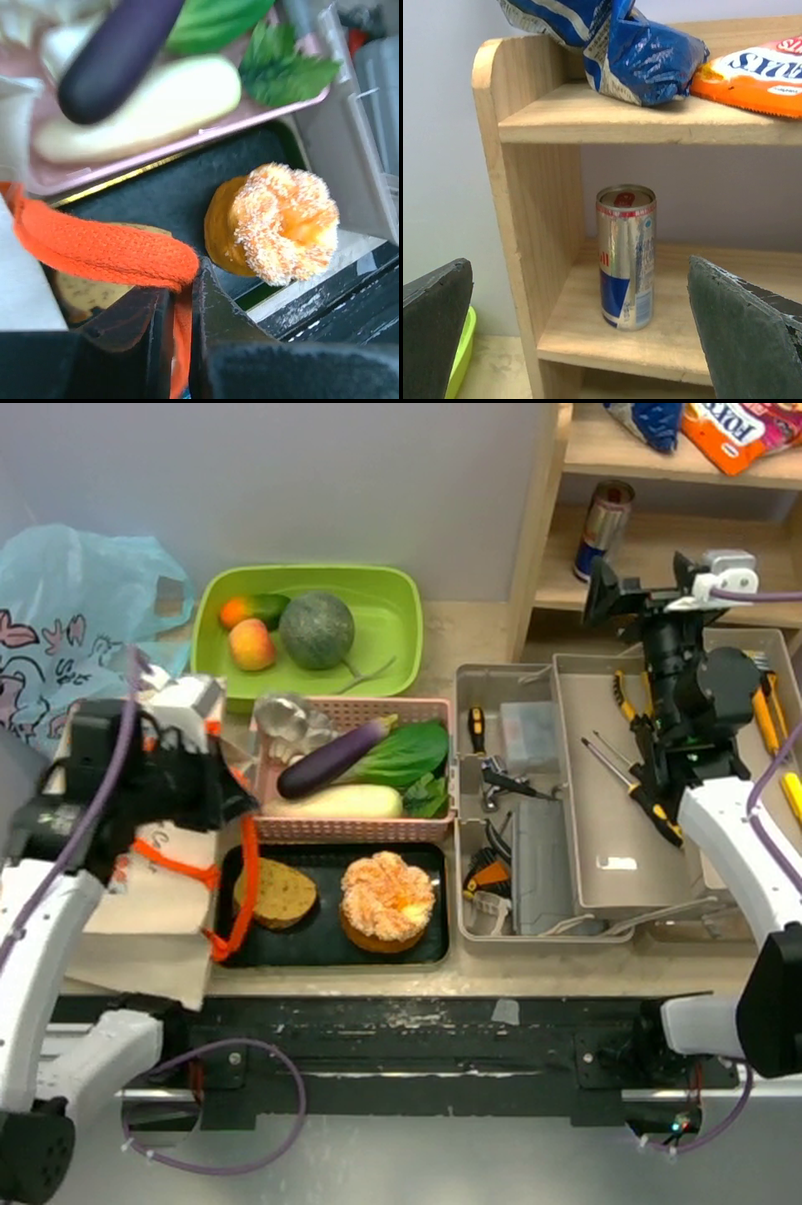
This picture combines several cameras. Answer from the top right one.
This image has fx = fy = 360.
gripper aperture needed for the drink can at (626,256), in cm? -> About 4.8 cm, judging by the image.
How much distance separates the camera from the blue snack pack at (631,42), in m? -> Maybe 0.243 m.
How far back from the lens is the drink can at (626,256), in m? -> The depth is 0.309 m.
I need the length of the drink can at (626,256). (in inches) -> Best guess, 5.5 in.
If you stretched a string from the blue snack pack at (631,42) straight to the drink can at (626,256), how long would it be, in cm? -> About 16.8 cm apart.
